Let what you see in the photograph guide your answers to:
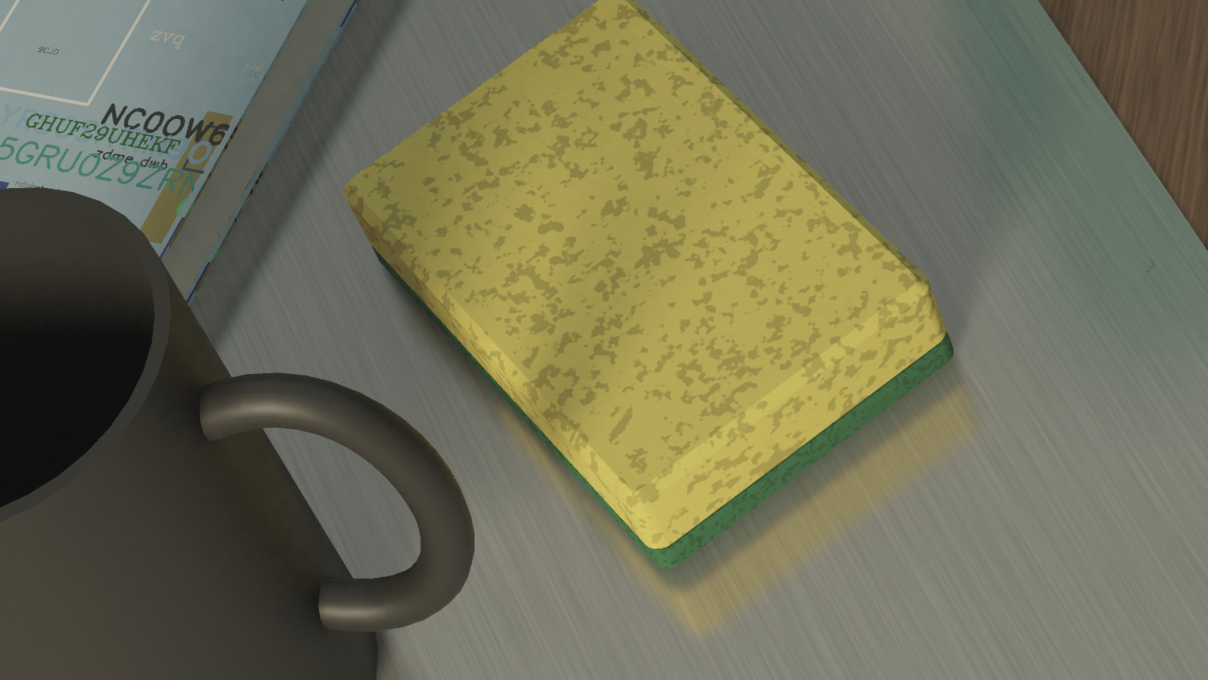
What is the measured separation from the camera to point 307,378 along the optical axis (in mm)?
741

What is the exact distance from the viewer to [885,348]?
2.655 feet

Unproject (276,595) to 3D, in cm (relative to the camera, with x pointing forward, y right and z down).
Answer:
(77.6, -6.0, 4.7)

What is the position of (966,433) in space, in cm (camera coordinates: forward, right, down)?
(81.3, 7.0, 1.8)

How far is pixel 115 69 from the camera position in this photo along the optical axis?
91.3cm

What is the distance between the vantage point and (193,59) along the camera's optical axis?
908 millimetres

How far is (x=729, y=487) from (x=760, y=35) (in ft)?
0.405

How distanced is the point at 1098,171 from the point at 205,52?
0.650ft

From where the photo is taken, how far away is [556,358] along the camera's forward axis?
82.0cm

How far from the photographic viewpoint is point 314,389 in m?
0.739

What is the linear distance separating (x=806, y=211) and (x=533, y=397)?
0.065 meters

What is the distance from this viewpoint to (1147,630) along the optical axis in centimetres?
77.6

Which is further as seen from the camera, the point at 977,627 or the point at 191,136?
the point at 191,136

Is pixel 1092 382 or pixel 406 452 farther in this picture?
pixel 1092 382

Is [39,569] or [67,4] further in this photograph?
[67,4]

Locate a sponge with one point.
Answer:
[649, 277]

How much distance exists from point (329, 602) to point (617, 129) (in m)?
0.121

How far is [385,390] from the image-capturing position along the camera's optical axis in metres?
0.861
